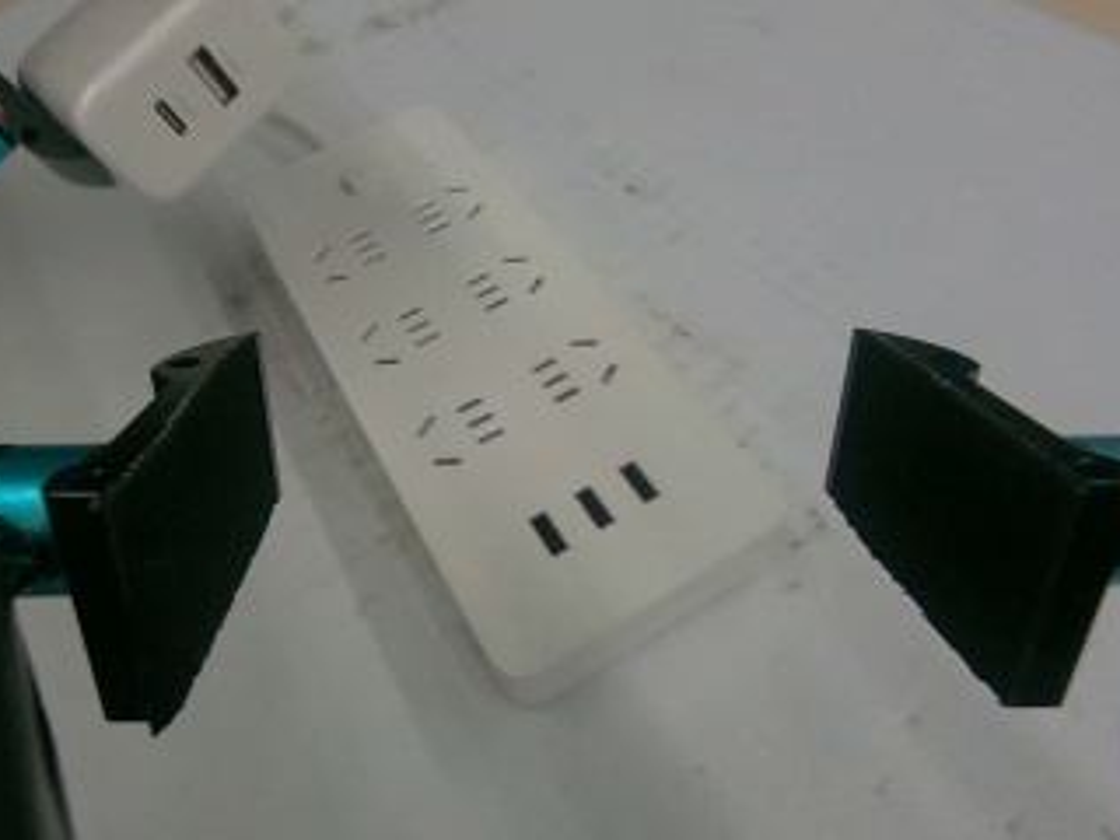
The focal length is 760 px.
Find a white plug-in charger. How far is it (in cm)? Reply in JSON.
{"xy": [155, 75], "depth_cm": 15.8}
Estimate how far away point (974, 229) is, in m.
0.271
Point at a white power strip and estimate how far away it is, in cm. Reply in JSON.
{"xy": [589, 498], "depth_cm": 20.1}
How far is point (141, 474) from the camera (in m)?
0.078
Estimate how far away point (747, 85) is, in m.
0.330
